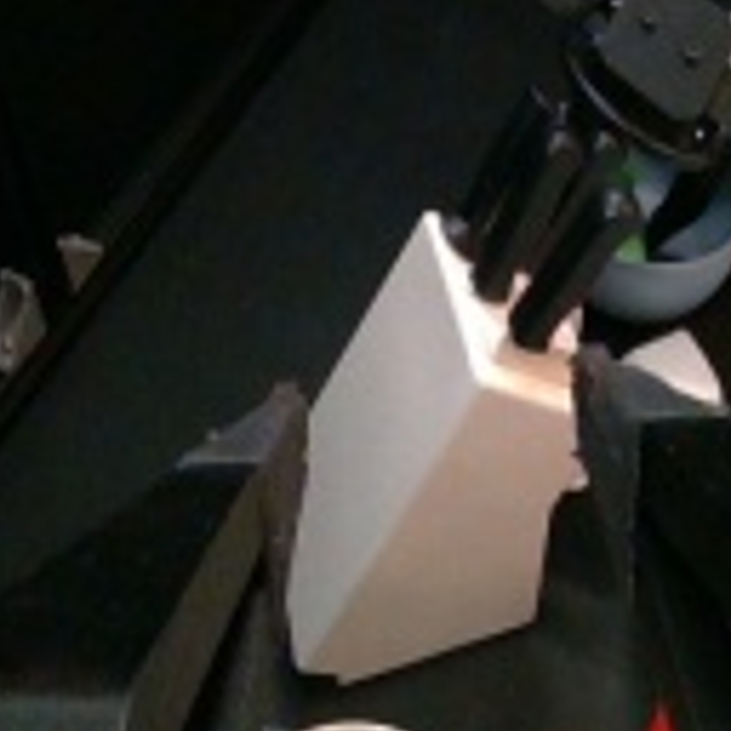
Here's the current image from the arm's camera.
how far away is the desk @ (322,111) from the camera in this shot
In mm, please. around 600 mm
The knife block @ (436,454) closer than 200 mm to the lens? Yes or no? no
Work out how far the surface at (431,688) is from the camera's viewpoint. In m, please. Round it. around 0.39 m
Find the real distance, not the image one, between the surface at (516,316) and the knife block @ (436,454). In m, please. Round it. around 0.05 m
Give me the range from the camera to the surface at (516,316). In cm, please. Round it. around 30 cm
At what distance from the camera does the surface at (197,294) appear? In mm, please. around 516 mm
